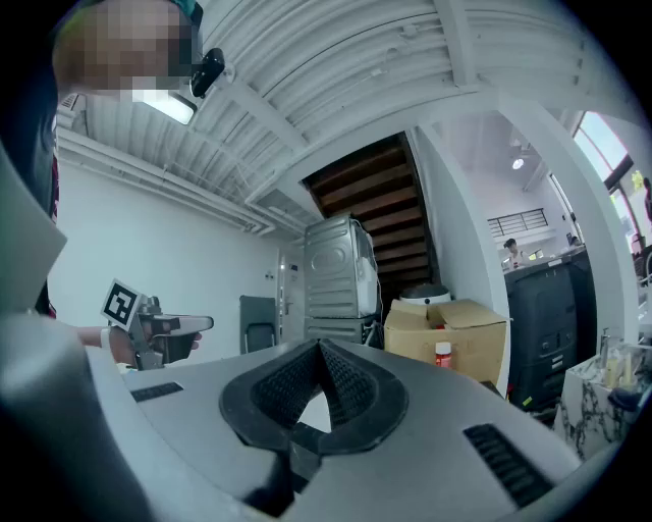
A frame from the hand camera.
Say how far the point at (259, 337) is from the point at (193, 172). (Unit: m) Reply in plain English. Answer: From the point at (259, 337) to the point at (193, 172) it is 2.50 meters.
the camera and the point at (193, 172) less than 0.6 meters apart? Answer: No
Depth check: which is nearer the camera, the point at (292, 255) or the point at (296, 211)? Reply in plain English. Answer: In the comparison between the point at (292, 255) and the point at (296, 211), the closer to the camera is the point at (296, 211).
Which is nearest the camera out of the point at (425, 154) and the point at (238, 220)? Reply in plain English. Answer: Comparing the point at (425, 154) with the point at (238, 220), the nearer to the camera is the point at (425, 154).
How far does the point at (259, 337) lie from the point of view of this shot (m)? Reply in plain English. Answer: From the lens, the point at (259, 337) is about 2.06 meters away.
